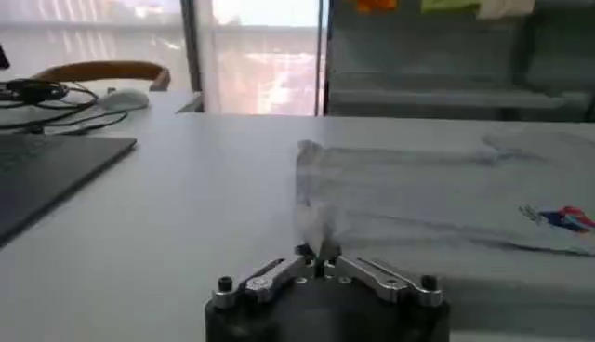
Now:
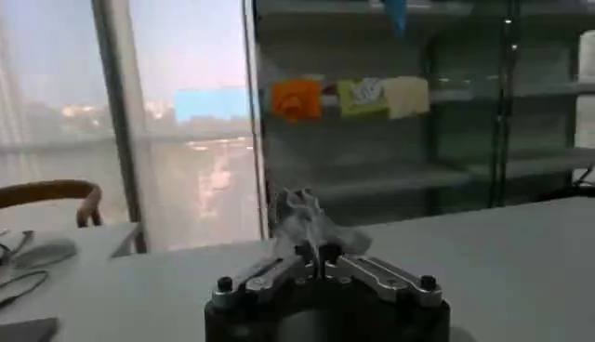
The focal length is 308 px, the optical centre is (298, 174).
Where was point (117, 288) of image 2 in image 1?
[182, 131]
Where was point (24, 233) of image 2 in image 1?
[108, 89]
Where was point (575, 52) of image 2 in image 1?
out of view
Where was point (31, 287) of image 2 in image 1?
[115, 121]
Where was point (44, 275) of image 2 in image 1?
[124, 114]
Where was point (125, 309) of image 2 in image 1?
[188, 144]
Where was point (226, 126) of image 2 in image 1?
[291, 21]
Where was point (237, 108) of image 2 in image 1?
[305, 0]
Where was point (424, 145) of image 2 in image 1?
[511, 64]
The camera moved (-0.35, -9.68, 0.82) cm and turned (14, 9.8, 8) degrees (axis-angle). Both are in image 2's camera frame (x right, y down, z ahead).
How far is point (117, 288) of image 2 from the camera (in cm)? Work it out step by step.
In image 1: (182, 131)
Lens distortion: small
Without the rotation = (182, 131) rotated by (-14, -9.8, -8) degrees = (117, 228)
Parallax in y = 228 - 288 = -60 px
Pixels from centre = 228 - 174 = 54 px
Depth = (focal length * move down - pixels from centre * move ahead) / parallax = (308 * (-9.68) - 54 * 0.82) / (-60) = (-2981.44 - 44.28) / (-60) = -3025.72 / (-60) = 50.4 cm
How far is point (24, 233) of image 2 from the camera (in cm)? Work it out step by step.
In image 1: (108, 89)
Lens distortion: small
Without the rotation = (108, 89) rotated by (-14, -9.8, -8) degrees = (27, 194)
Parallax in y = 194 - 233 = -39 px
Pixels from centre = 194 - 174 = 20 px
Depth = (focal length * move down - pixels from centre * move ahead) / parallax = (308 * (-9.68) - 20 * 0.82) / (-39) = (-2981.44 - 16.4) / (-39) = -2997.84 / (-39) = 76.9 cm
